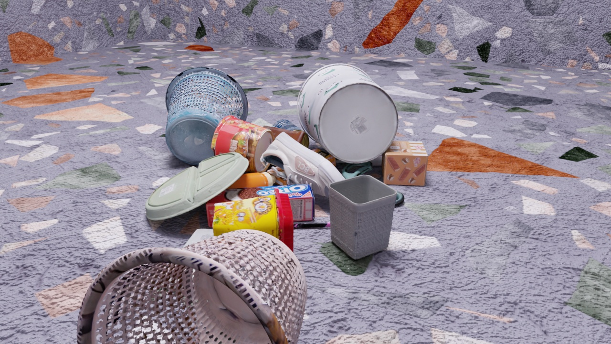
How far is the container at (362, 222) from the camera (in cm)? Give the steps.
Edges: (362, 175), (362, 258)
Physical span ≈ 14.4 cm
Span in the image = 258 − 175 = 83 px
Focal length ≈ 440 px
Depth = focal length × physical span ÷ span in the image = 440 × 14.4 ÷ 83 = 76.3 cm
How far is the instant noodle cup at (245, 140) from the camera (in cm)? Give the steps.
Edges: (211, 146), (266, 166)
Physical span ≈ 14.0 cm
Span in the image = √((266 − 211)² + (166 − 146)²) = 59 px
Depth = focal length × physical span ÷ span in the image = 440 × 14.0 ÷ 59 = 104.4 cm
